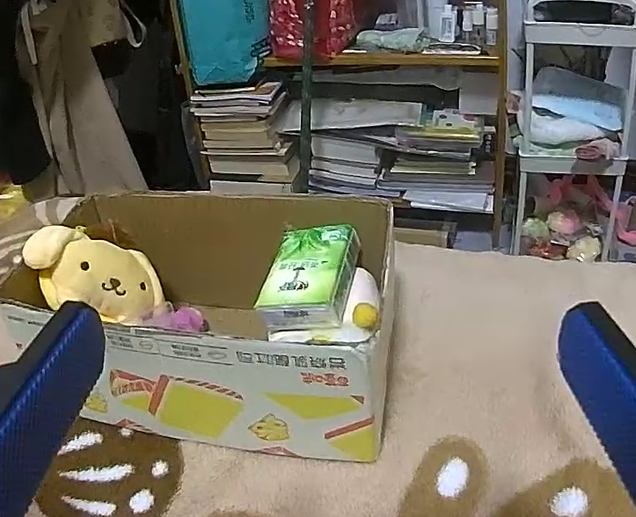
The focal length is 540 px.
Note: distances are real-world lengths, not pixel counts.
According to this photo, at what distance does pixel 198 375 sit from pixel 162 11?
1161mm

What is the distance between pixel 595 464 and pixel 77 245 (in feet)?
1.22

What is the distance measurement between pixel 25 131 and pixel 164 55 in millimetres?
384

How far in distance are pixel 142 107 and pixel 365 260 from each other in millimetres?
1018

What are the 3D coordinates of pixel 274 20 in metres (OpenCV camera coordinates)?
(-0.091, -0.472, 1.009)

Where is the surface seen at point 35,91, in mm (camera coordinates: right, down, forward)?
(-634, -343, 1051)

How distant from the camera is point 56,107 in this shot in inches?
43.39

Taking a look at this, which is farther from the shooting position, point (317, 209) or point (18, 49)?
point (18, 49)

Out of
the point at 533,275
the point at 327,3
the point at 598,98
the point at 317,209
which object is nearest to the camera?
the point at 317,209

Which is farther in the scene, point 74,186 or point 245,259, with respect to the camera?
point 74,186

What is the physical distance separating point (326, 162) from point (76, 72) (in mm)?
598

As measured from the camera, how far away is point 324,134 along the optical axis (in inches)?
44.98

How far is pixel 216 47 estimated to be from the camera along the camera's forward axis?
102.2 centimetres

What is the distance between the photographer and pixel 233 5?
959mm

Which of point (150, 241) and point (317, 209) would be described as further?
point (150, 241)

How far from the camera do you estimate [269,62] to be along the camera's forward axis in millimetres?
1062

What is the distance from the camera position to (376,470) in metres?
0.33

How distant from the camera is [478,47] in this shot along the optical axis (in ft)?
3.17

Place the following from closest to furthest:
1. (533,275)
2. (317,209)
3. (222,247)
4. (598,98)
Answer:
(317,209), (222,247), (533,275), (598,98)

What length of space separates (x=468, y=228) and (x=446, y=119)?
0.829ft

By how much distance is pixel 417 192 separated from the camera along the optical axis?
3.780ft

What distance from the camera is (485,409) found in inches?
13.83

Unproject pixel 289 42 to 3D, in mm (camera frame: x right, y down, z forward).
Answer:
(-58, -426, 1019)
